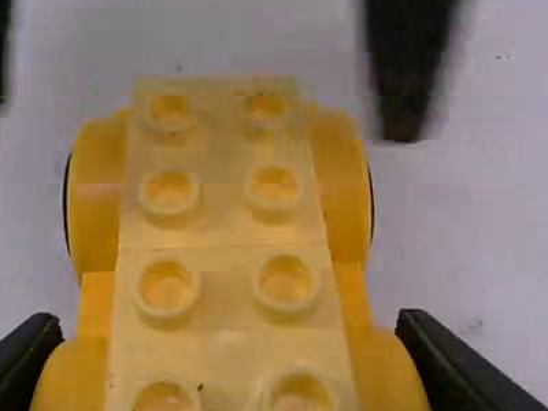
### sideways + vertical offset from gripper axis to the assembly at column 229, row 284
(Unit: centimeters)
0.1 to the left, then 2.5 up

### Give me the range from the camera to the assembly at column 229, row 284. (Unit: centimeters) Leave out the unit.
7.2

